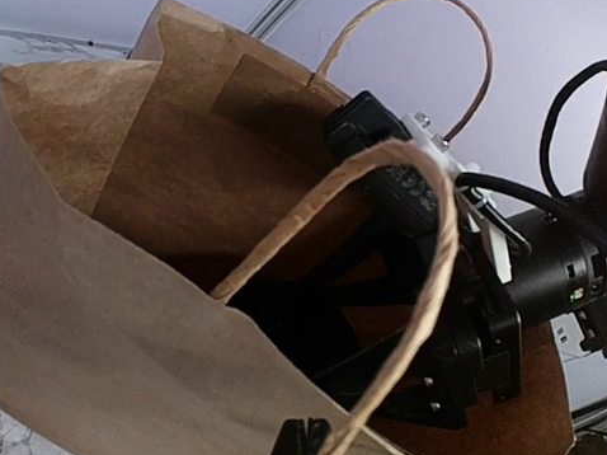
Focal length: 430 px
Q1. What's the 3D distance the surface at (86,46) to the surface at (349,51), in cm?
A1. 48.6 cm.

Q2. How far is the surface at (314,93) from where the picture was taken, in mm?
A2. 189 mm.

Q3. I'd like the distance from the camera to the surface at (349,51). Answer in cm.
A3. 78.5 cm.

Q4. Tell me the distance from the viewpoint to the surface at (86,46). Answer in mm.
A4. 601 mm.

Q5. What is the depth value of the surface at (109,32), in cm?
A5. 64.1 cm.

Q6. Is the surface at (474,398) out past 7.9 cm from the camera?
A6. Yes.

